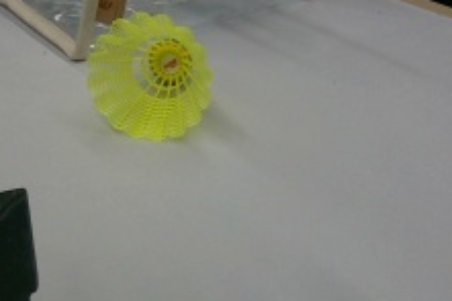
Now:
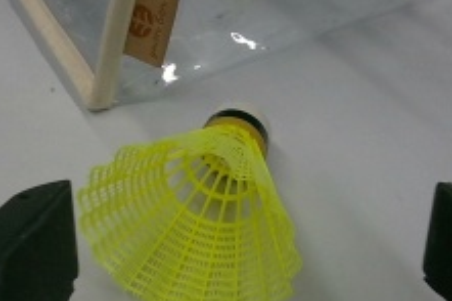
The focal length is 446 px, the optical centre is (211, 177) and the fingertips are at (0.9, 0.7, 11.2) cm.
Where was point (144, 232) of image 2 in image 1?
[122, 100]
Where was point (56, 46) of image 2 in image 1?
[43, 29]
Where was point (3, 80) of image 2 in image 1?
[7, 50]
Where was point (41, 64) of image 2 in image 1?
[33, 42]
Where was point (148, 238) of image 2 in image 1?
[125, 104]
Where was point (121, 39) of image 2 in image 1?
[94, 8]
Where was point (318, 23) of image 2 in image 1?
[217, 15]
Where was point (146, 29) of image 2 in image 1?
[109, 3]
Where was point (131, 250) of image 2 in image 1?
[117, 108]
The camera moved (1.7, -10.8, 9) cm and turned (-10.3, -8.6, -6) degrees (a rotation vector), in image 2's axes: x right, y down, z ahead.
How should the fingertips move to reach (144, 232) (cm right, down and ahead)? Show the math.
In image 1: (122, 100)
Lens distortion: small
Without the rotation = (122, 100) rotated by (10.3, 8.6, 6) degrees = (200, 10)
Disparity in y = 10 - 232 = -222 px
Pixels from centre = 10 - 177 = -167 px
Depth = (focal length · move down - pixels from centre · move ahead) / disparity = (446 · (-10.8) - (-167) · 9) / (-222) = (-4816.8 - (-1503)) / (-222) = -3313.8 / (-222) = 14.9 cm
Right of the camera = (x - centre x) · depth / focal length = (144 - 211) · 14.9 / 446 = -2.2 cm
Down from the camera = (y - centre y) · depth / focal length = (232 - 177) · 14.9 / 446 = 1.8 cm
From the fingertips = (right, down, depth) - fingertips = (-2.2, 1.8, 14.9) - (0.9, 0.7, 11.2) = (-3.1, 1.1, 3.7) cm
Is that point where the fingertips would close? no
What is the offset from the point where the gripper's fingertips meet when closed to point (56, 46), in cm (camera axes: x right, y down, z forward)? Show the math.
In image 1: (43, 29)
Lens distortion: small
Without the rotation = (43, 29) rotated by (10.3, 8.6, 6) degrees = (126, -72)
Disparity in y = -72 - 46 = -118 px
Pixels from centre = -72 - 177 = -249 px
Depth = (focal length · move down - pixels from centre · move ahead) / disparity = (446 · (-10.8) - (-249) · 9) / (-118) = (-4816.8 - (-2241)) / (-118) = -2575.8 / (-118) = 21.8 cm
Right of the camera = (x - centre x) · depth / focal length = (56 - 211) · 21.8 / 446 = -7.6 cm
Down from the camera = (y - centre y) · depth / focal length = (46 - 177) · 21.8 / 446 = -6.4 cm
From the fingertips = (right, down, depth) - fingertips = (-7.6, -6.4, 21.8) - (0.9, 0.7, 11.2) = (-8.5, -7.1, 10.6) cm
Is that point where the fingertips would close? no
